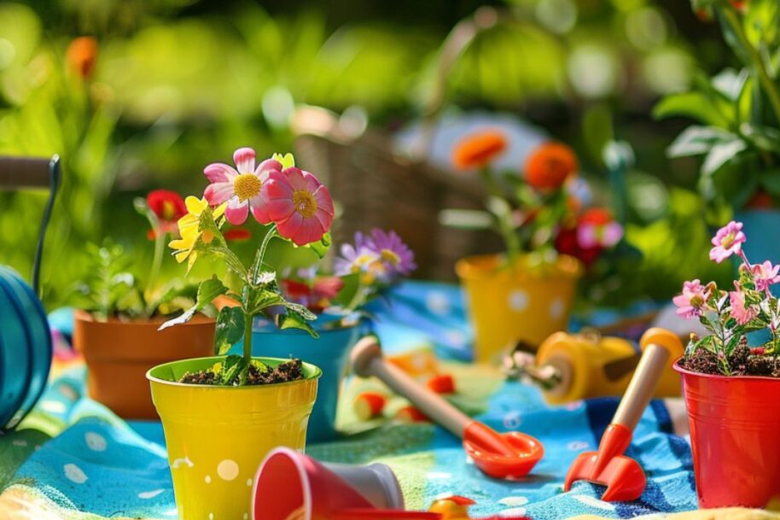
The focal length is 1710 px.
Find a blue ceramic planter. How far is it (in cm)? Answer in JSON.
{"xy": [315, 354], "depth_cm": 127.3}
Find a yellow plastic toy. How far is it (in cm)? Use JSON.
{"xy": [591, 366], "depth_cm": 134.8}
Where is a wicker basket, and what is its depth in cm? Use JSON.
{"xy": [390, 191], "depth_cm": 192.1}
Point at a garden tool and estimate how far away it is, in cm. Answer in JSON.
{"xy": [451, 418], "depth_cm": 126.1}
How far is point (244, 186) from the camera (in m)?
1.055
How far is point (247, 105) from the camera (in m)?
2.501
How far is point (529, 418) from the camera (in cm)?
130.9
